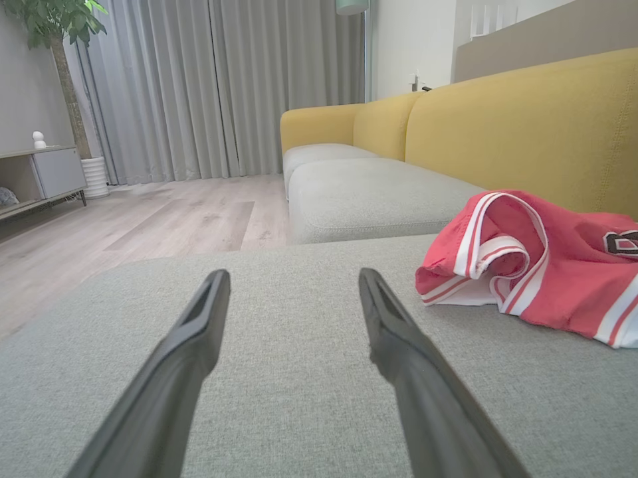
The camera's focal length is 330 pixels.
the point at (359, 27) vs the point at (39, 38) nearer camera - The point at (39, 38).
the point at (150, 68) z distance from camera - 3.37 m.
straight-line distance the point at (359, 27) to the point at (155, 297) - 3.98 m.
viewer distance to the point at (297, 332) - 0.29 m.
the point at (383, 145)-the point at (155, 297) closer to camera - The point at (155, 297).
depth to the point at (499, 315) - 0.30 m.
